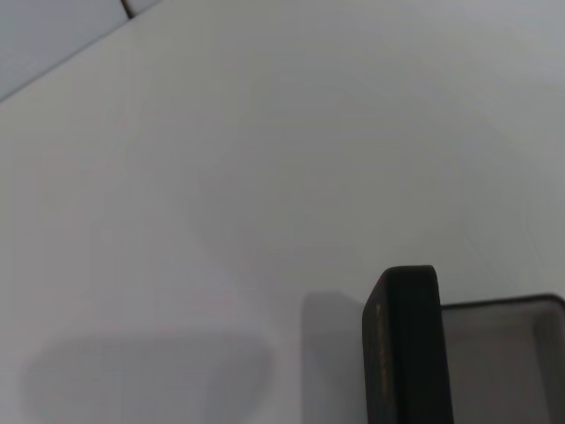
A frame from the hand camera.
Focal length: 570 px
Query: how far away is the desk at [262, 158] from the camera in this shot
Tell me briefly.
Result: The desk at [262, 158] sits about 0.549 m away.
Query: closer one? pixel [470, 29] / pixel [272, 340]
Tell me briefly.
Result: pixel [272, 340]
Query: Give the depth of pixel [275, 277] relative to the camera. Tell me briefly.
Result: 0.505 m, roughly.
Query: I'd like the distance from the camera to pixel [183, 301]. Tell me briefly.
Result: 0.502 m or so.
